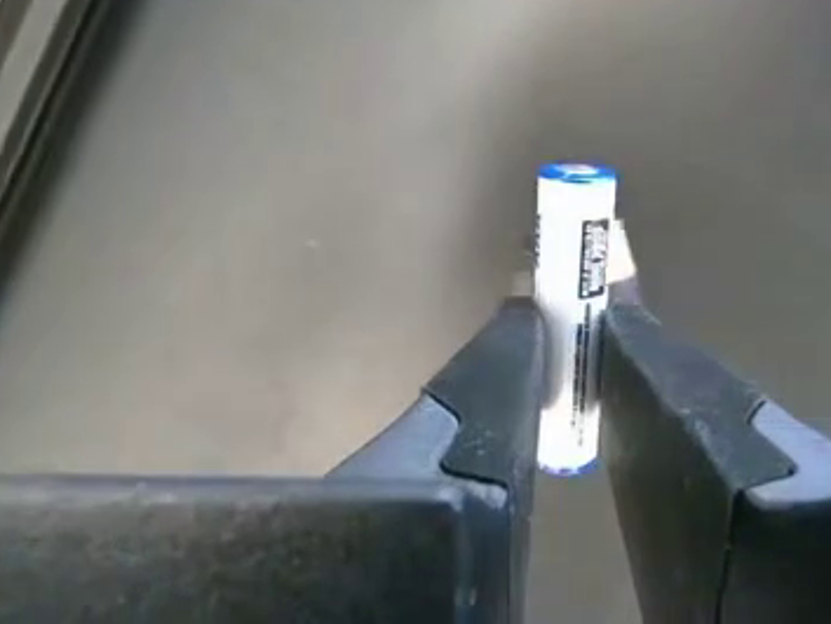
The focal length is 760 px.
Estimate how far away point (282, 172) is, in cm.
18.3
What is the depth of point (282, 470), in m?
0.19
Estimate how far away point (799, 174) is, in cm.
17.8
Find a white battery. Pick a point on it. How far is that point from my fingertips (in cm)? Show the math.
Where the fingertips would meet: at (570, 340), depth ≈ 11.0 cm
White battery: at (578, 186), depth ≈ 10.2 cm
Forward = object depth - fingertip depth = 10.2 - 11.0 = -0.8 cm
Right of the fingertips ≈ 0.0 cm
Down from the fingertips ≈ -2.2 cm
Total distance = sqrt(forward^2 + right^2 + down^2) = sqrt((-0.8)^2 + 0.0^2 + (-2.2)^2) = 2.3 cm
